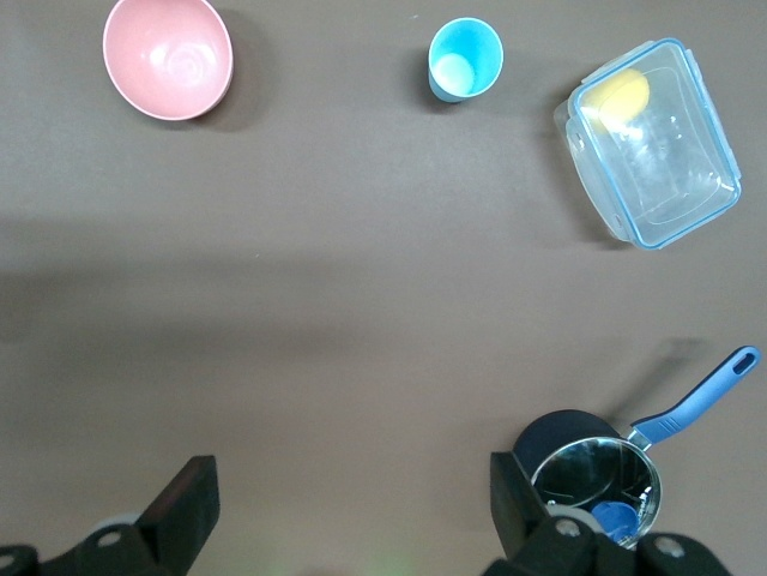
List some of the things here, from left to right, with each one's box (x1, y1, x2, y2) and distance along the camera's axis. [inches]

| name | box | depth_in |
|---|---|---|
| pink bowl | [103, 0, 234, 120] | 20.6 |
| blue cup | [429, 18, 503, 103] | 20.9 |
| saucepan with blue handle | [514, 346, 761, 548] | 23.6 |
| clear plastic food container | [555, 38, 741, 250] | 20.3 |
| yellow object | [581, 68, 650, 132] | 19.7 |

